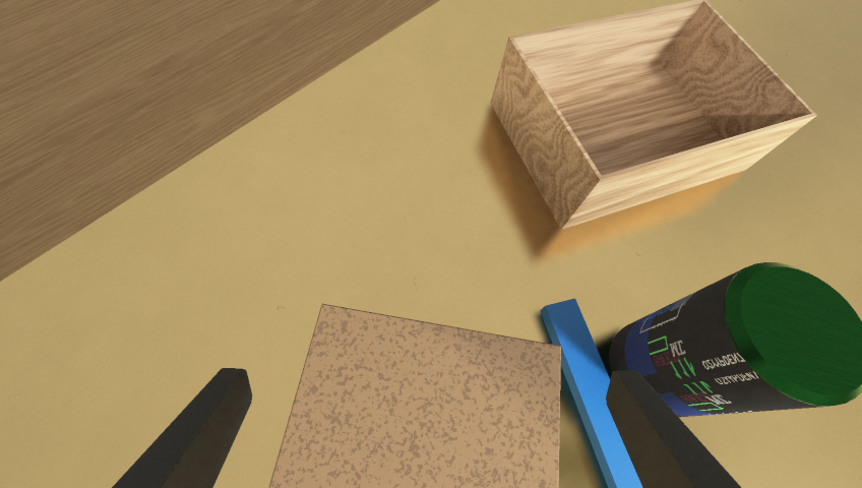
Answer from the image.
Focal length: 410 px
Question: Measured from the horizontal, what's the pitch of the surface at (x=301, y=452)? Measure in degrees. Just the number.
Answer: 0

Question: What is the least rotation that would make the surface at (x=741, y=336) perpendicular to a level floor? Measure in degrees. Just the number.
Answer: 46

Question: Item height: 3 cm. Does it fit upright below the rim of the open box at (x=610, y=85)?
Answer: yes

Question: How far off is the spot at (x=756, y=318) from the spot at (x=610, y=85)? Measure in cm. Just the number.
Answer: 30

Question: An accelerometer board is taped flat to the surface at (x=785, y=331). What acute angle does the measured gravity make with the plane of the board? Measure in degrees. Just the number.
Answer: 90

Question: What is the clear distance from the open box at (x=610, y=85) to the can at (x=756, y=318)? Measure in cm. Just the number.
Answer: 9

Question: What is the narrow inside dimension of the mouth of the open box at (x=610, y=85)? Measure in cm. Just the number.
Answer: 14

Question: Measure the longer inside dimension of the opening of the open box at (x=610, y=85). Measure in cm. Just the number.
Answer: 19

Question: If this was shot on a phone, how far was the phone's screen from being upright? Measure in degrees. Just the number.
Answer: 64

